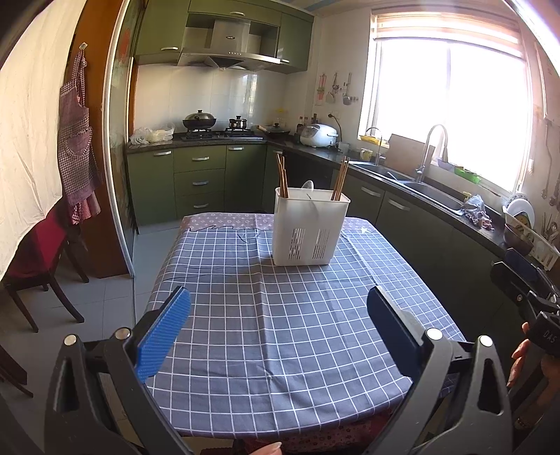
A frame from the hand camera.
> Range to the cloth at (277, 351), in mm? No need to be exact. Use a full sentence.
From the lens, the cloth at (277, 351) is about 281 millimetres away.
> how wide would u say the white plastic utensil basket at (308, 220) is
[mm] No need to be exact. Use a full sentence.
For the white plastic utensil basket at (308, 220), the width is 139 millimetres.
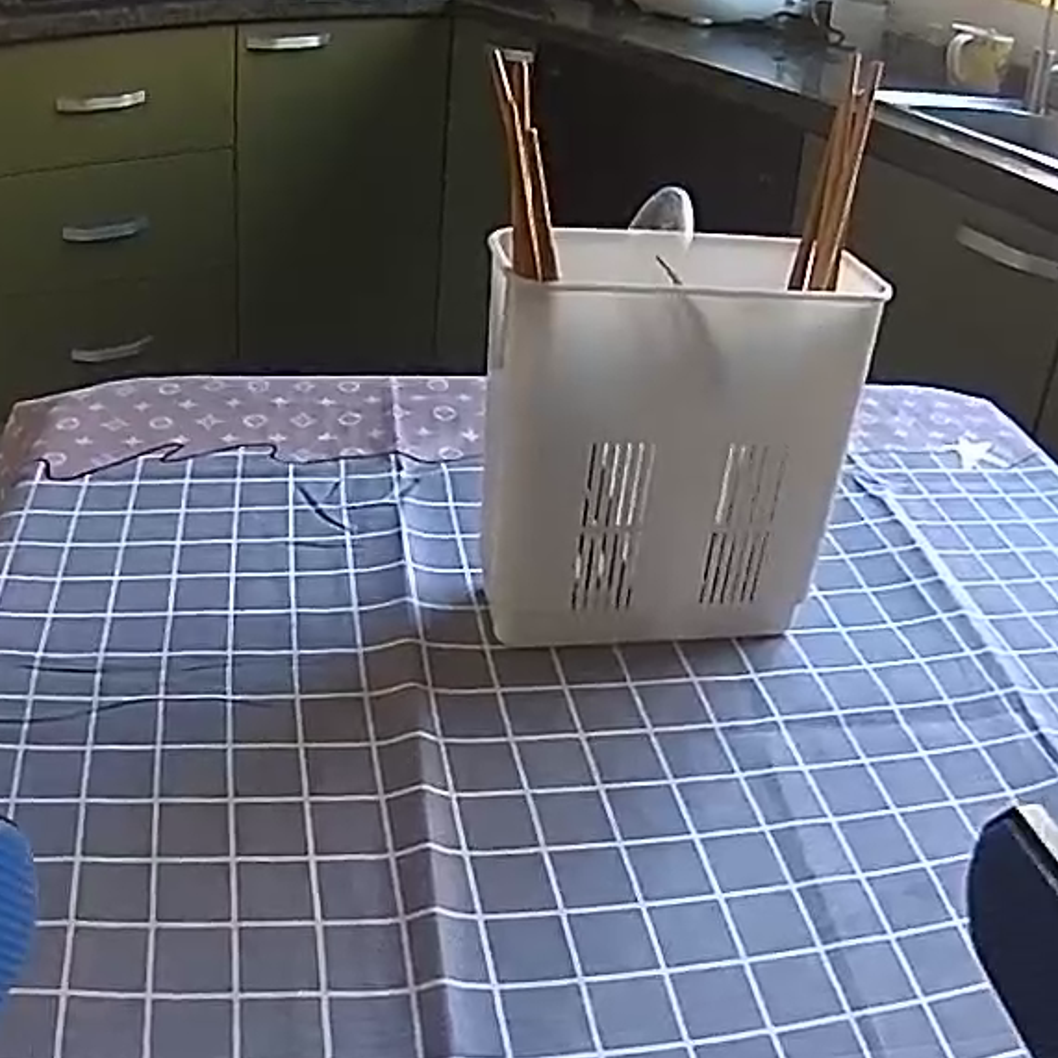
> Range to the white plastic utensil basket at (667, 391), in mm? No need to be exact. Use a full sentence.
From the lens, the white plastic utensil basket at (667, 391) is about 403 millimetres away.
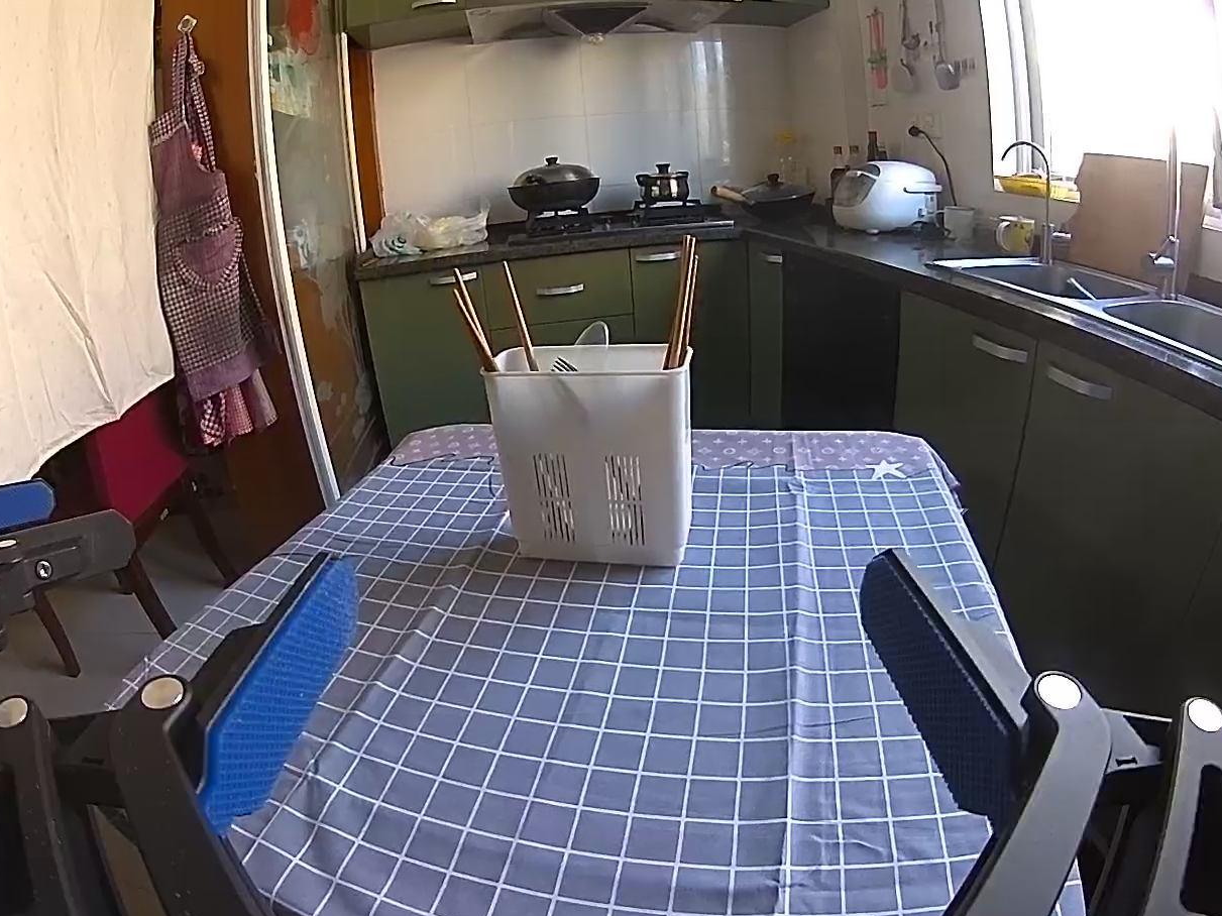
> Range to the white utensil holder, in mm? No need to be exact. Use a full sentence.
From the lens, the white utensil holder is about 428 millimetres away.
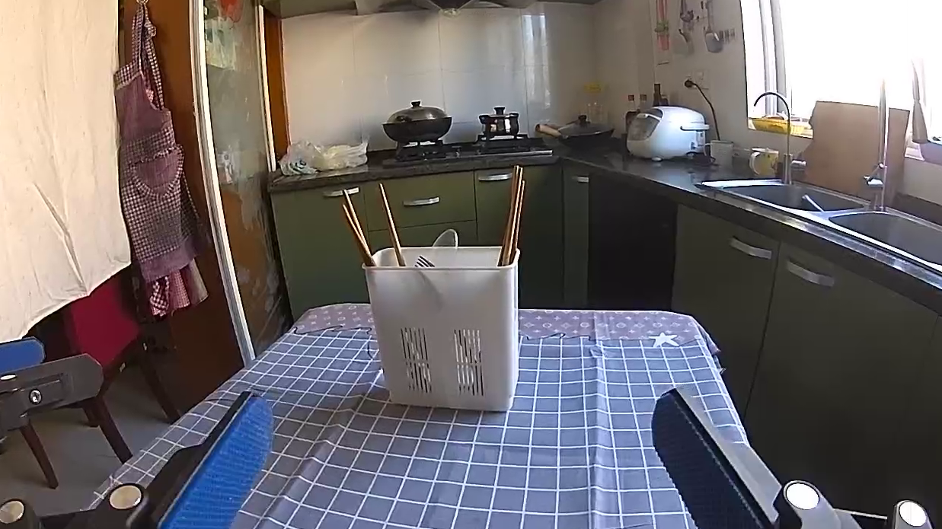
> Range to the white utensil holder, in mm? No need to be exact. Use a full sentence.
From the lens, the white utensil holder is about 435 millimetres away.
